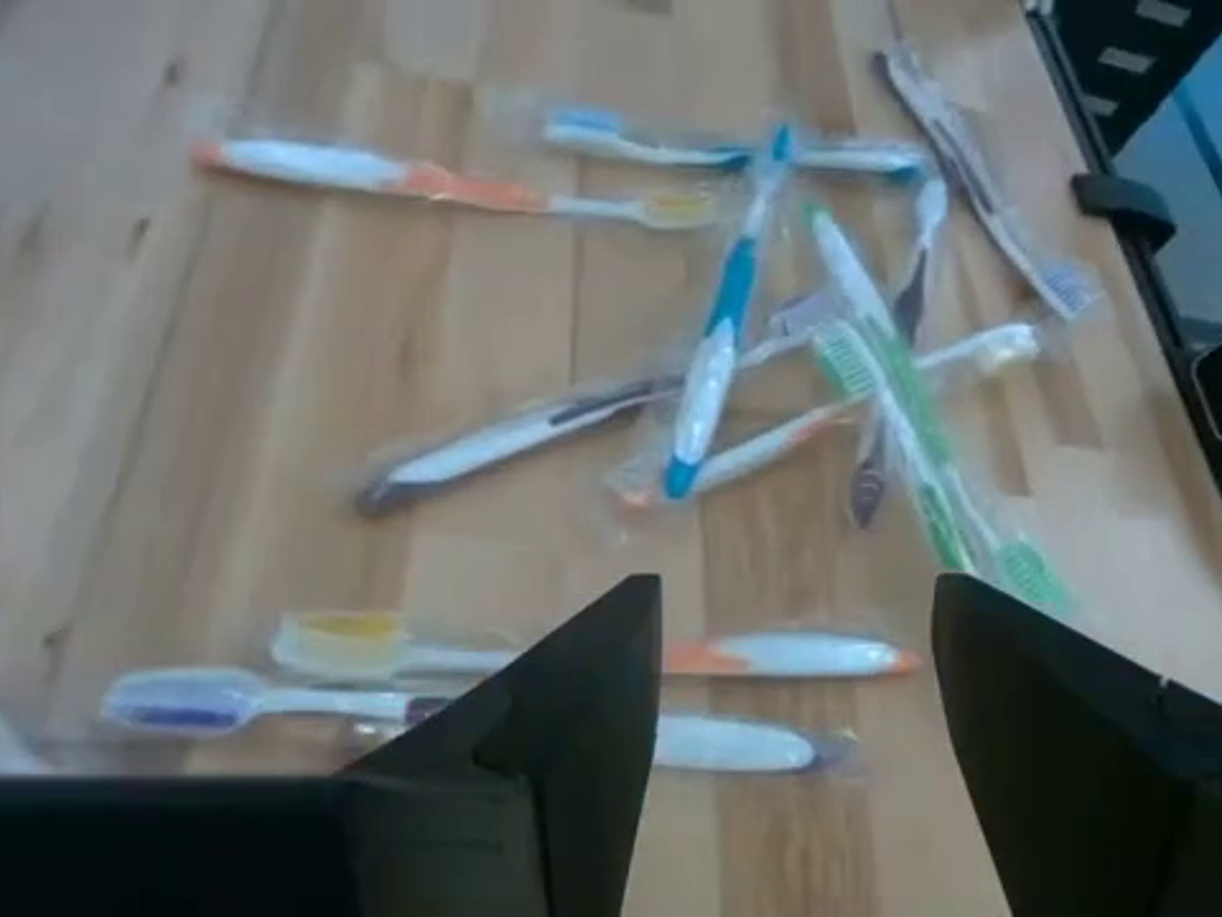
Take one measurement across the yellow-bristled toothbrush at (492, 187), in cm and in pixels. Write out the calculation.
Physical size ≈ 18.8 cm
Opposite edges: (194, 149), (717, 216)
Size in the image = √((717 - 194)² + (216 - 149)²) = 527 px
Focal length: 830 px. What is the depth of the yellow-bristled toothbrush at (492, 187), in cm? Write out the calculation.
Distance from the camera = focal length × physical size / size in the image = 830 × 18.8 / 527 = 29.6 cm
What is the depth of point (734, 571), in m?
0.262
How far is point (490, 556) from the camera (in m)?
0.240
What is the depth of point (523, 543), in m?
0.245
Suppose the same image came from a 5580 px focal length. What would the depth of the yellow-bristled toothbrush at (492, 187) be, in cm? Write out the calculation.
Distance from the camera = focal length × physical size / size in the image = 5580 × 18.8 / 527 = 199.1 cm
